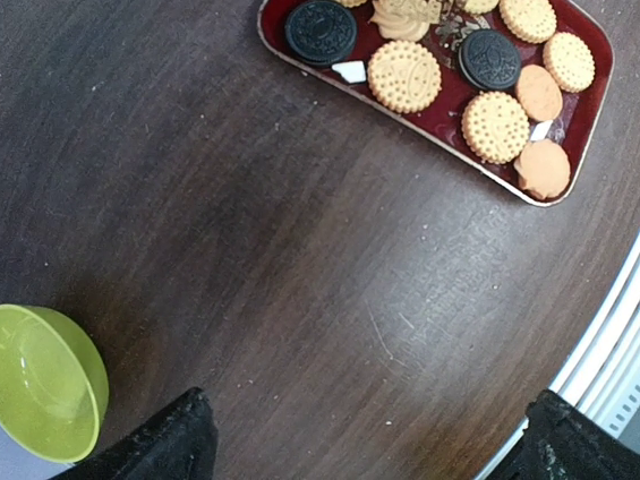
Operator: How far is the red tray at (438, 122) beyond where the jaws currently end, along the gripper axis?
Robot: 0.183 metres
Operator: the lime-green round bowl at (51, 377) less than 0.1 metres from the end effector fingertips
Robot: no
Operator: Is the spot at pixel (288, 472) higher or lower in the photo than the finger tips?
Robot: lower
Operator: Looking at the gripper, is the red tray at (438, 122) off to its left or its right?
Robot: right
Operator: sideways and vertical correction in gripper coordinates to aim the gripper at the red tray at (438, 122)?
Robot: 0.044 metres right and 0.045 metres up
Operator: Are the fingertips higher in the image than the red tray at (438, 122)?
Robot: no
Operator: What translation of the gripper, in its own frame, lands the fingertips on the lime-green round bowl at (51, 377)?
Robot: 0.234 metres left, 0.100 metres down and 0.067 metres forward
